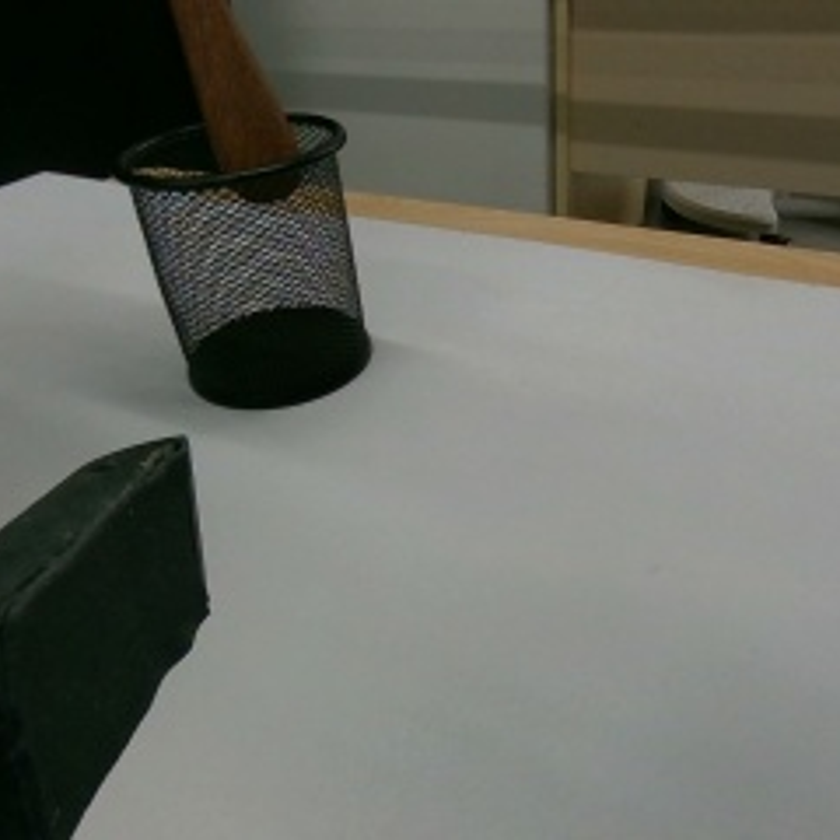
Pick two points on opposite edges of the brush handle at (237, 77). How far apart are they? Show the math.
Actual span ≈ 2.6 cm
Endpoints: (198, 91), (261, 70)
Apparent span = √((261 − 198)² + (91 − 70)²) = 66 px
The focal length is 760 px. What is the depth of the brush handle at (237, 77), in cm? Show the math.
Depth = focal length × actual span / apparent span = 760 × 2.6 / 66 = 29.9 cm
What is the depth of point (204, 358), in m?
0.313
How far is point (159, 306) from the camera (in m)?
0.407
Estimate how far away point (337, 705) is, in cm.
19.9
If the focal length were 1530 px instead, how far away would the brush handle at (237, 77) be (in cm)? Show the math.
Depth = focal length × actual span / apparent span = 1530 × 2.6 / 66 = 60.3 cm
